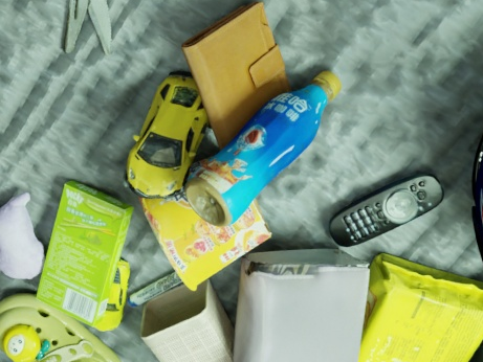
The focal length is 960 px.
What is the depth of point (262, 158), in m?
0.967
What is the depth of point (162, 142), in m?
1.006
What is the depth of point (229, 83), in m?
1.002
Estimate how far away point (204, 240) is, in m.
1.016
